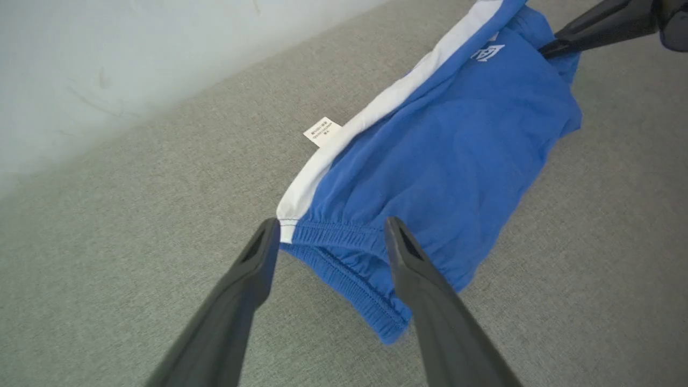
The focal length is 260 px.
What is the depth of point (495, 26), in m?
0.224
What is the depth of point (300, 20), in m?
0.429
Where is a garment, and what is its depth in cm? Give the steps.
Position in the image: (433, 160)
Opposite edges: (375, 98), (507, 219)
Apparent span = sqrt((507 - 375)^2 + (219 - 98)^2) = 179 px
Physical span: about 13.4 cm
Depth = focal length * physical span / apparent span = 260 * 13.4 / 179 = 19.5 cm
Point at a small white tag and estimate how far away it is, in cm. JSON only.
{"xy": [323, 130], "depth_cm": 25.1}
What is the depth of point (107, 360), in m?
0.178
